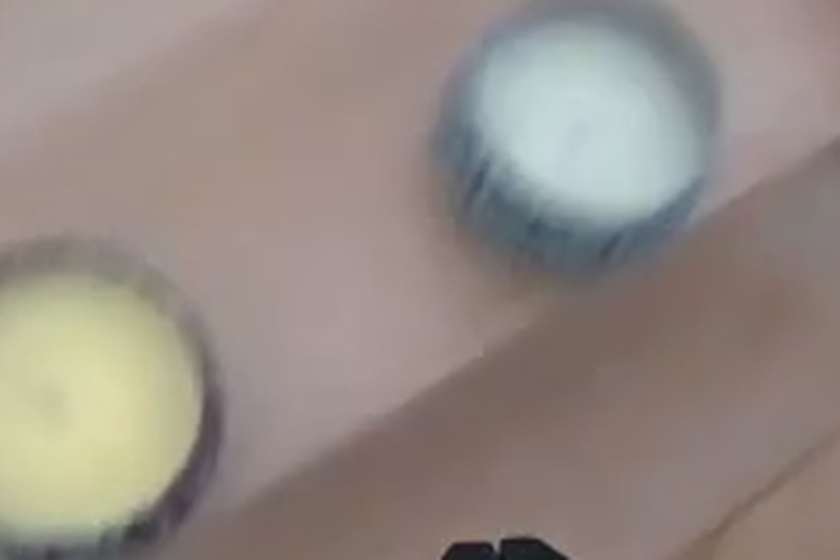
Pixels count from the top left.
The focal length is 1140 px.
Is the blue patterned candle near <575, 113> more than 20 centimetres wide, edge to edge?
Nope

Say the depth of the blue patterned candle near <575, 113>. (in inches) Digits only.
10.0

